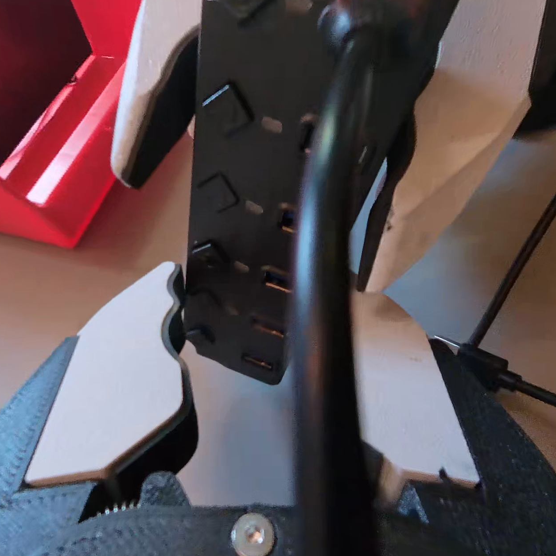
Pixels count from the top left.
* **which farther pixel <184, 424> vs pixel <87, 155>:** pixel <87, 155>
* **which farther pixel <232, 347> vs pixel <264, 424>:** pixel <264, 424>
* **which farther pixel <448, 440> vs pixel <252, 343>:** pixel <252, 343>
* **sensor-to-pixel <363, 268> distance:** 0.09 metres
